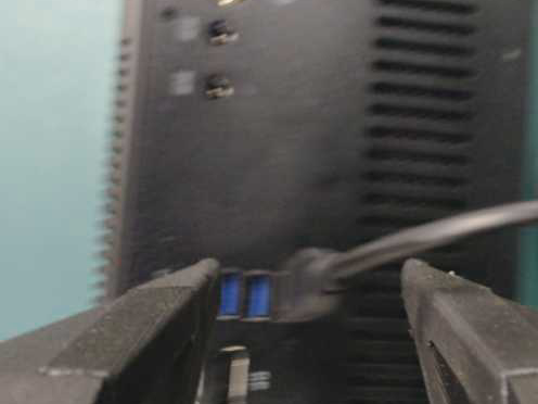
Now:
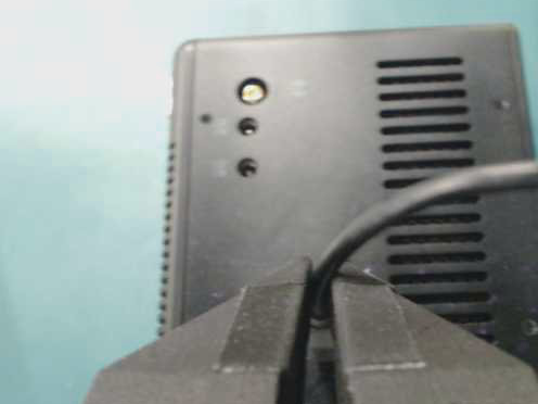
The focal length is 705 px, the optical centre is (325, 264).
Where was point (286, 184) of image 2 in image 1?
[261, 112]
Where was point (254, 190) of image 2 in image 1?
[223, 115]
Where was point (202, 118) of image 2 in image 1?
[164, 13]
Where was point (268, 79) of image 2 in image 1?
out of view
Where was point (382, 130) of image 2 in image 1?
[374, 61]
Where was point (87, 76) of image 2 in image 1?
out of view
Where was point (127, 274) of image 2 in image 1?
[26, 114]
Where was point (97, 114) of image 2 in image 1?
out of view
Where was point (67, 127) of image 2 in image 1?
out of view
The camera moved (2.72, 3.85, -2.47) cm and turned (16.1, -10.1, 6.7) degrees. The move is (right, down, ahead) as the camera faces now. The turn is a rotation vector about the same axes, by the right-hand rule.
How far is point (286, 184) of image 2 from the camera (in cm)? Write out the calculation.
Match in image 1: (261, 112)
Lens distortion: small
Without the rotation = (261, 112) rotated by (-16.1, 10.1, -6.7) degrees = (381, 314)
Disparity in y = 314 - 184 = 130 px
Pixels from centre = 314 - 264 = 50 px
Depth = (focal length * move down - pixels from centre * move ahead) / disparity = (705 * 3.85 - 50 * (-2.47)) / 130 = (2714.25 - (-123.5)) / 130 = 2837.75 / 130 = 21.8 cm
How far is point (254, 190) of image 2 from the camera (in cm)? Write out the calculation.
Match in image 1: (223, 115)
Lens distortion: small
Without the rotation = (223, 115) rotated by (-16.1, 10.1, -6.7) degrees = (344, 321)
Disparity in y = 321 - 190 = 131 px
Pixels from centre = 321 - 264 = 57 px
Depth = (focal length * move down - pixels from centre * move ahead) / disparity = (705 * 3.85 - 57 * (-2.47)) / 131 = (2714.25 - (-140.79)) / 131 = 2855.04 / 131 = 21.8 cm
